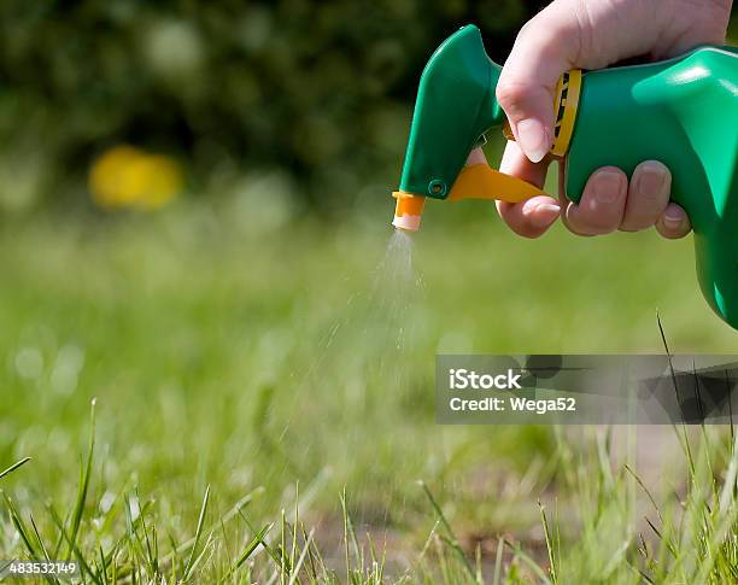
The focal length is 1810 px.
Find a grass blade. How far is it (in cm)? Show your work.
Pixel: (197, 534)
Edge pixels: (186, 579), (209, 485)
Apparent size = √((209 - 186)² + (579 - 485)²) = 97 px
Real size ≈ 3.9 cm
Depth = focal length × real size / apparent size = 1810 × 3.9 / 97 = 72.8 cm
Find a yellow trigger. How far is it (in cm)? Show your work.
Pixel: (491, 186)
Edge pixels: (455, 182), (545, 193)
Apparent size = √((545 - 455)² + (193 - 182)²) = 91 px
Real size ≈ 3.9 cm
Depth = focal length × real size / apparent size = 1810 × 3.9 / 91 = 77.6 cm
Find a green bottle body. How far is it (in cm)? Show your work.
Pixel: (678, 140)
Edge pixels: (632, 68), (736, 326)
Apparent size = √((736 - 632)² + (326 - 68)²) = 278 px
Real size ≈ 11.6 cm
Depth = focal length × real size / apparent size = 1810 × 11.6 / 278 = 75.5 cm
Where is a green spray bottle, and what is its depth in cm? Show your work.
Pixel: (592, 141)
Edge pixels: (414, 115), (734, 163)
Apparent size = √((734 - 414)² + (163 - 115)²) = 324 px
Real size ≈ 13.5 cm
Depth = focal length × real size / apparent size = 1810 × 13.5 / 324 = 75.4 cm
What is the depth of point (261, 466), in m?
0.919
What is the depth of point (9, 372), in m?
1.148
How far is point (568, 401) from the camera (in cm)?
88.2
